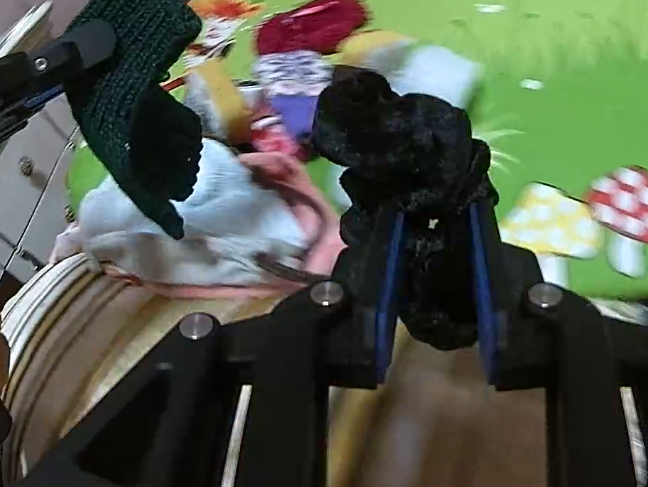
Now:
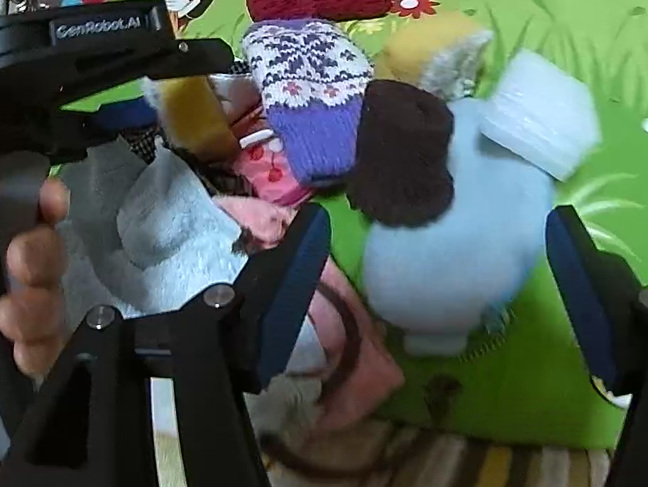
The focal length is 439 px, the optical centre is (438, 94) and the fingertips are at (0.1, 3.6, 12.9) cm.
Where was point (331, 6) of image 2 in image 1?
[312, 44]
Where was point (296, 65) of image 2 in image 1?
[289, 72]
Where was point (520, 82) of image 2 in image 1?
[422, 58]
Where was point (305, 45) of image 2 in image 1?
[294, 62]
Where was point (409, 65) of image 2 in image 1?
[355, 58]
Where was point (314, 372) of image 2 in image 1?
[297, 244]
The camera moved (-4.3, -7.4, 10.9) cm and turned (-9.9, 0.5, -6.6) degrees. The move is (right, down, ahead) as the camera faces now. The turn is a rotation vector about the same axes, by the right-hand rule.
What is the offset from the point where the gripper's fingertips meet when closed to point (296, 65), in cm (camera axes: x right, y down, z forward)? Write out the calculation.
In image 1: (289, 72)
Lens distortion: small
Without the rotation = (289, 72) rotated by (9.9, -0.5, 6.6) degrees = (289, -23)
Disparity in y = -23 − 65 = -88 px
Pixels from centre = -23 − 94 = -117 px
Depth = (focal length × move down − pixels from centre × move ahead) / disparity = (439 × (-7.4) − (-117) × 10.9) / (-88) = (-3248.6 − (-1275.3)) / (-88) = -1973.3 / (-88) = 22.4 cm
Right of the camera ≈ -7.5 cm
Down from the camera ≈ -1.6 cm
Offset = (right, down, depth) − fingertips = (-7.5, -1.6, 22.4) − (0.1, 3.6, 12.9) = (-7.6, -5.2, 9.5) cm
Would the fingertips close on that exact spot? no
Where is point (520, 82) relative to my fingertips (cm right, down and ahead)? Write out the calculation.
In image 1: (422, 58)
Lens distortion: small
Without the rotation = (422, 58) rotated by (9.9, -0.5, 6.6) degrees = (426, -22)
Disparity in y = -22 − 82 = -104 px
Pixels from centre = -22 − 94 = -116 px
Depth = (focal length × move down − pixels from centre × move ahead) / disparity = (439 × (-7.4) − (-116) × 10.9) / (-104) = (-3248.6 − (-1264.4)) / (-104) = -1984.2 / (-104) = 19.1 cm
Right of the camera = (x − centre x) × depth / focal length = (520 − 438) × 19.1 / 439 = 3.6 cm
Down from the camera = (y − centre y) × depth / focal length = (82 − 94) × 19.1 / 439 = -0.5 cm
Offset = (right, down, depth) − fingertips = (3.6, -0.5, 19.1) − (0.1, 3.6, 12.9) = (3.5, -4.1, 6.2) cm
Would the fingertips close on that exact spot? no
